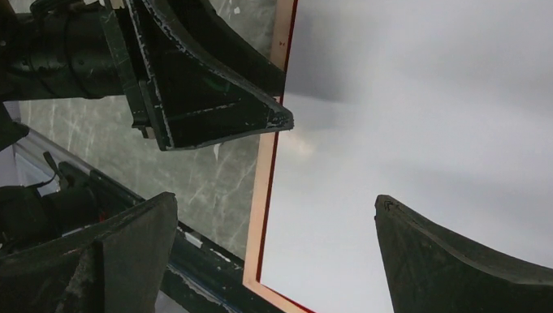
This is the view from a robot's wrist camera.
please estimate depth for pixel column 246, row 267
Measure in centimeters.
The depth is 36.2 centimeters.
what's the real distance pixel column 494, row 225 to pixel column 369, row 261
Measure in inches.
Approximately 4.1 inches.
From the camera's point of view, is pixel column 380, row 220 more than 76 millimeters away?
yes
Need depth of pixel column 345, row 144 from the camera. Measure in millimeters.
Around 287 millimeters.
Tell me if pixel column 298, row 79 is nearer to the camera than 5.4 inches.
no
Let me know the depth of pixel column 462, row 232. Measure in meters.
I'd say 0.247 meters.
